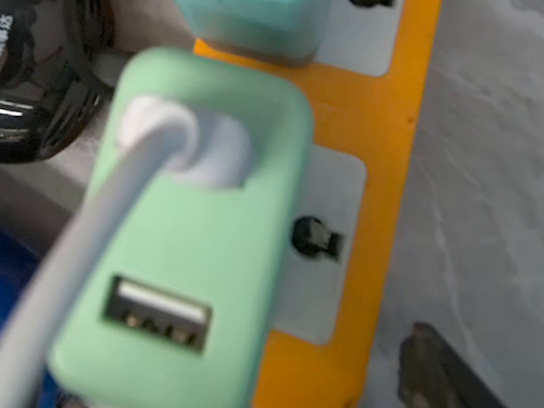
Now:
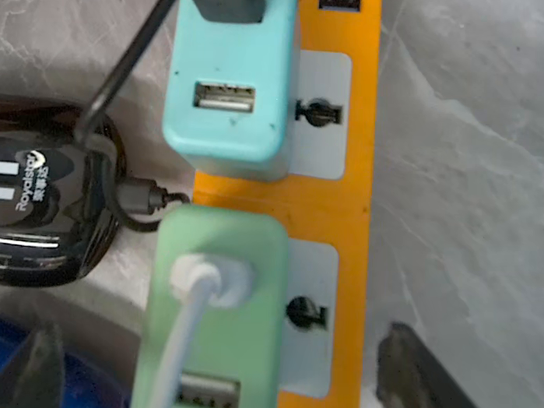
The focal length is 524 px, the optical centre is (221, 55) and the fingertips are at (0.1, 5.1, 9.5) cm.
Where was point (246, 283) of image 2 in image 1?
[236, 157]
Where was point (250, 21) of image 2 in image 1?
out of view
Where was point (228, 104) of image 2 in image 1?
out of view
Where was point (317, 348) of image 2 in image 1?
[324, 283]
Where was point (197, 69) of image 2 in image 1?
out of view
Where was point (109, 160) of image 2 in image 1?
[87, 19]
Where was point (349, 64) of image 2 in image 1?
out of view
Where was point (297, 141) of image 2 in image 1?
[332, 21]
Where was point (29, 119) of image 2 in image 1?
out of view
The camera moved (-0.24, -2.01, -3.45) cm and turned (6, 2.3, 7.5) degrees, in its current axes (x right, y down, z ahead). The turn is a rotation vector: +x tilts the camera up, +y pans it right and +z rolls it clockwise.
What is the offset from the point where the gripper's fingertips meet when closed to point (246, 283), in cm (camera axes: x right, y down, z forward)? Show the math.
Match in image 1: (236, 157)
Lens distortion: small, but non-square pixels can throw off triangulation
Estimated depth ≈ 9.2 cm
Right of the camera ≈ 0.4 cm
Down from the camera ≈ 3.7 cm
Offset = (right, down, depth) - fingertips = (0.4, 3.7, 9.2) - (0.1, 5.1, 9.5) = (0.3, -1.4, -0.3) cm
Between the fingers? maybe
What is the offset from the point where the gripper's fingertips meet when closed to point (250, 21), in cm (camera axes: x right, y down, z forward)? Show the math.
Match in image 1: out of view, so can't triangulate
Estimated depth ≈ 12.3 cm
Right of the camera = (x - centre x) · depth / focal length = (250 - 221) · 12.3 / 524 = 0.7 cm
Down from the camera = (y - centre y) · depth / focal length = (21 - 55) · 12.3 / 524 = -0.8 cm
Offset = (right, down, depth) - fingertips = (0.7, -0.8, 12.3) - (0.1, 5.1, 9.5) = (0.6, -5.9, 2.8) cm
Between the fingers? no
